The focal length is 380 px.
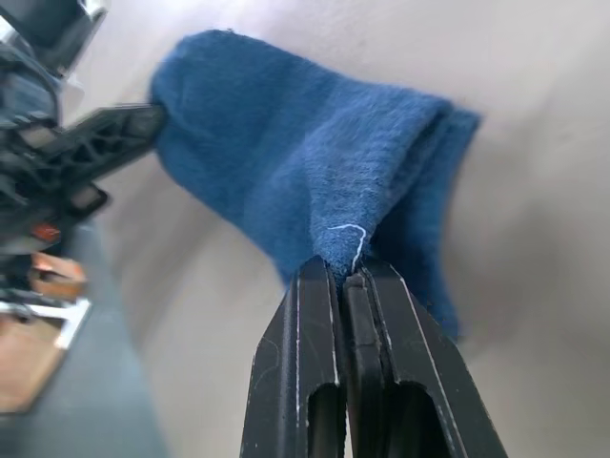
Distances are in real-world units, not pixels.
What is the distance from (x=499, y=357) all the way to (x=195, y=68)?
166mm

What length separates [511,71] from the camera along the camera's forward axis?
0.126 meters

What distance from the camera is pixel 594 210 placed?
101 millimetres

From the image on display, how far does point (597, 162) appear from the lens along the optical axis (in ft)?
0.341

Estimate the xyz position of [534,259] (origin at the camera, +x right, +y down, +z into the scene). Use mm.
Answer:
(67, 9, 106)

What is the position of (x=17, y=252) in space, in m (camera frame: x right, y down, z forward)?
(-0.151, 0.013, 0.199)

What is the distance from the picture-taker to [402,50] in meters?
0.161

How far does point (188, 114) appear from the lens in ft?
0.566

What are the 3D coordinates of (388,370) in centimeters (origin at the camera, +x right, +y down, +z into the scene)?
(1.4, 2.2, 5.8)

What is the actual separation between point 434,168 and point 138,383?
19.8cm

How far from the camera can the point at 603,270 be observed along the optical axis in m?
0.097

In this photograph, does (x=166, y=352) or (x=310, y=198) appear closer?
(x=310, y=198)

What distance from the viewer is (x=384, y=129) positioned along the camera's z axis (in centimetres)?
11.1

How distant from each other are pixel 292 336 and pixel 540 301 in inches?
3.07

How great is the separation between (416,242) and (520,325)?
37 mm

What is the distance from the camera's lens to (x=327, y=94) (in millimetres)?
152

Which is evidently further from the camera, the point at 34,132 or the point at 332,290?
the point at 34,132

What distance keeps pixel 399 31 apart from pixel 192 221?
5.83 inches

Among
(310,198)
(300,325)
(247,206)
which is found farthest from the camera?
(247,206)

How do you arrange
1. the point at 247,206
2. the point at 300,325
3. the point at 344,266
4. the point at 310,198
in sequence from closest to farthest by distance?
the point at 300,325, the point at 344,266, the point at 310,198, the point at 247,206

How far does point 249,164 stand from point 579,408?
13.8 centimetres

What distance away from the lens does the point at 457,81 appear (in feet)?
0.450

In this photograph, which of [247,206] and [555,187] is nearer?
[555,187]
